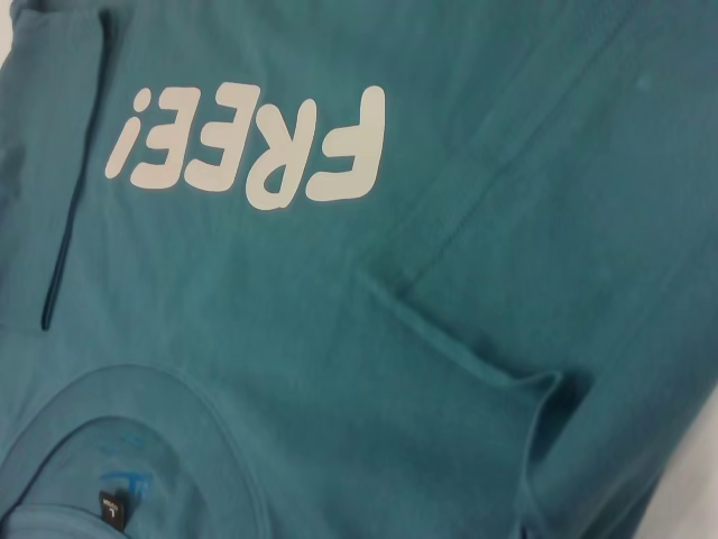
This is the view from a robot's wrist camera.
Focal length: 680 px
how far between the lettering at (237,137) and the point at (414,81)
Measure in cm. It's about 9.4 centimeters.
camera to the sleeve hem at (449,338) distance pls
Measure in cm. Close to 23.3 centimeters.
Estimate the distance that separates the point at (92,448) and the point at (24,331). Measure in cm. Best guess: 9.5 centimeters.
From the point at (577,313), how far is the sleeve hem at (449,338) in cm? roughly 4.4 centimeters
